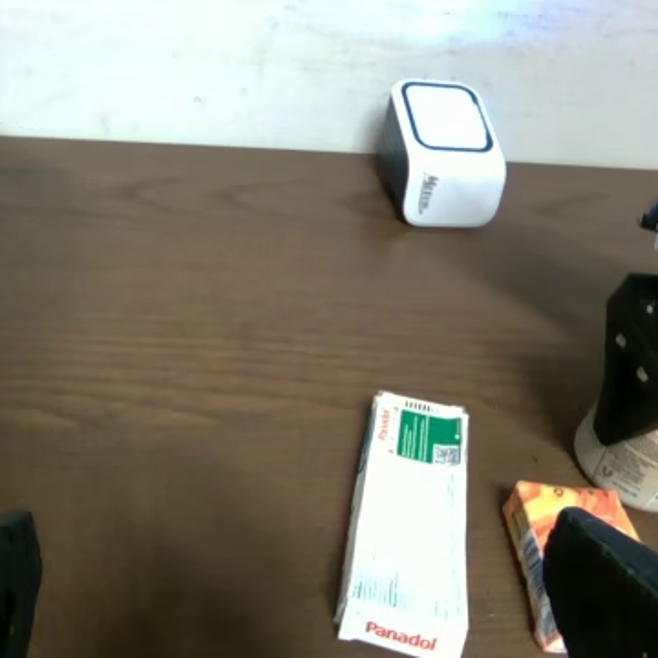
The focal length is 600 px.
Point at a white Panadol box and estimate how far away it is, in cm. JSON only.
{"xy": [404, 582], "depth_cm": 25.6}
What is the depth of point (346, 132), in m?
0.600
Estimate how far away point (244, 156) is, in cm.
58.0
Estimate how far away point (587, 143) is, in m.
0.640
